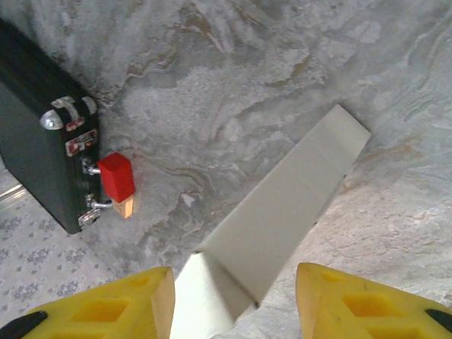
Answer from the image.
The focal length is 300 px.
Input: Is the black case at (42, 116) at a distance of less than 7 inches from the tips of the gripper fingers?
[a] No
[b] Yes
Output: [a]
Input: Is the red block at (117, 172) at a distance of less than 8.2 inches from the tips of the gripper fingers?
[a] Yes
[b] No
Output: [b]
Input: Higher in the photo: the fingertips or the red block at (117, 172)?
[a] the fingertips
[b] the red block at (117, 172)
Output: [b]
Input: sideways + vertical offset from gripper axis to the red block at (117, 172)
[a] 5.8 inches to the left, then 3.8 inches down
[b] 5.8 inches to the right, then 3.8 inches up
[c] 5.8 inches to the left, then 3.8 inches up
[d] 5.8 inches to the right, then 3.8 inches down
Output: [a]
